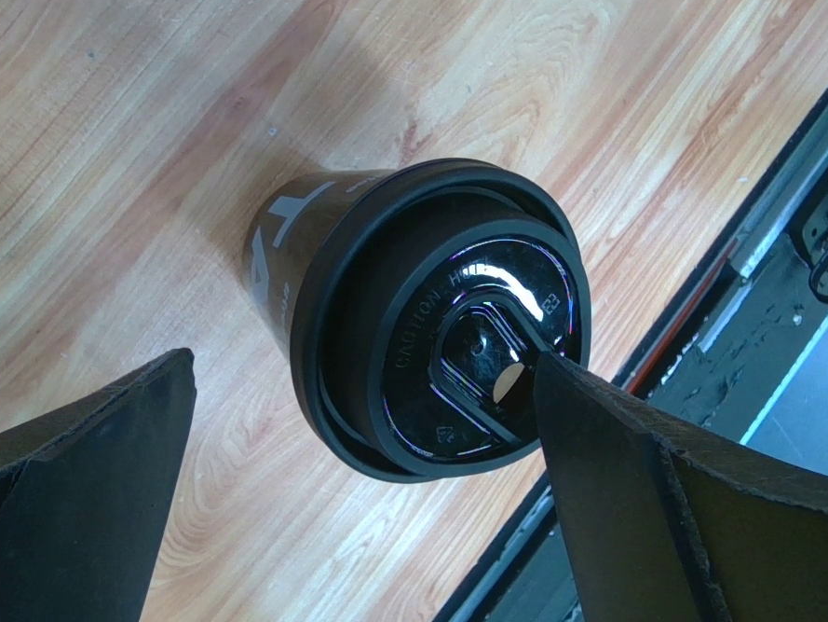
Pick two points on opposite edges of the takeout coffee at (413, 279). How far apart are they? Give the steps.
Real size ≈ 7.9 cm
Edges: (402, 169), (435, 479)
Size in pixels = √((435 − 402)² + (479 − 169)²) = 312 px
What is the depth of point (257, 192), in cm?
23.0
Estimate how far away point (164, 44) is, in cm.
20.1
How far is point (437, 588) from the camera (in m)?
0.341
